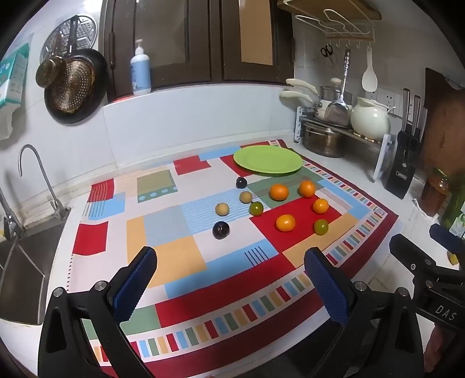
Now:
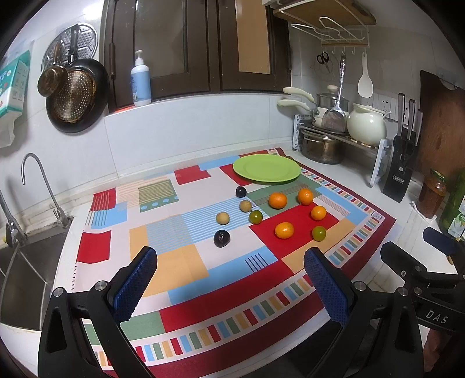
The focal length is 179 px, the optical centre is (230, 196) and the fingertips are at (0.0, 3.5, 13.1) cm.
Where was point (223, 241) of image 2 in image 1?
[222, 232]
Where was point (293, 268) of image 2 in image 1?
[295, 262]
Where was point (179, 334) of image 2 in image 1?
[175, 329]
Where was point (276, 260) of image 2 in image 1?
[277, 254]
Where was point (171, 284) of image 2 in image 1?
[168, 277]
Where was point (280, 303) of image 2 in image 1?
[280, 299]
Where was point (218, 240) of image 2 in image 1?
[217, 232]
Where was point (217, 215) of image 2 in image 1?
[216, 206]
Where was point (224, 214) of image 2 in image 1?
[224, 205]
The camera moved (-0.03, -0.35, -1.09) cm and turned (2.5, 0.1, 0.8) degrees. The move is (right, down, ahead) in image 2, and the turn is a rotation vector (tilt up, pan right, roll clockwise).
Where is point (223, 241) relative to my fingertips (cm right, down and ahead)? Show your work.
Same point in image 1: (222, 232)
Lens distortion: small
Corrected for the turn = (222, 232) rotated by (-2.5, -0.1, -0.8) degrees = (222, 240)
Parallax in x = 222 − 223 = -1 px, too small to triangulate
Depth ≈ 30.6 cm
Right of the camera = (x − centre x) × depth ÷ focal length = (223 − 230) × 30.6 ÷ 179 = -1.2 cm
Down from the camera = (y − centre y) × depth ÷ focal length = (241 − 196) × 30.6 ÷ 179 = 7.7 cm
From the fingertips = (right, down, depth) − fingertips = (-1.2, 7.7, 30.6) − (0.0, 3.5, 13.1) = (-1.2, 4.2, 17.5) cm
Is that point where the fingertips would close? no
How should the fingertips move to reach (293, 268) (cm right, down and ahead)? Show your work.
Same point in image 1: (295, 262)
Lens distortion: too large to triangulate
Depth ≈ 26.5 cm
Right of the camera ≈ 10.4 cm
Down from the camera ≈ 11.7 cm
From the fingertips = (right, down, depth) − fingertips = (10.4, 11.7, 26.5) − (0.0, 3.5, 13.1) = (10.4, 8.2, 13.4) cm
Is that point where the fingertips would close? no
